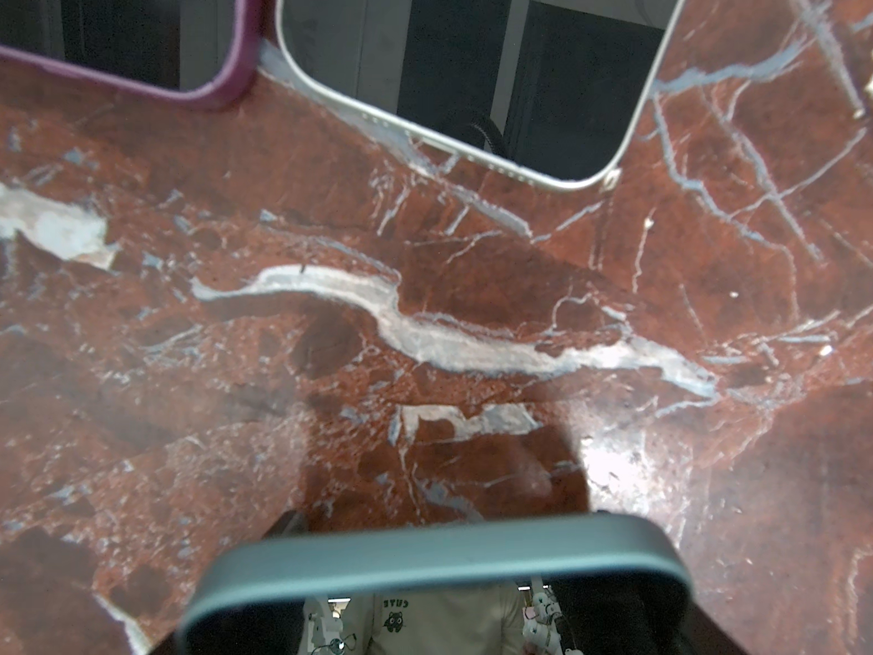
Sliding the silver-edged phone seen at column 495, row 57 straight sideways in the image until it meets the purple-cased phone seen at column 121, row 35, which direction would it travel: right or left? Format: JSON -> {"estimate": "left"}
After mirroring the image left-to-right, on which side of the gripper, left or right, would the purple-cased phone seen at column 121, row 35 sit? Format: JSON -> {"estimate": "right"}
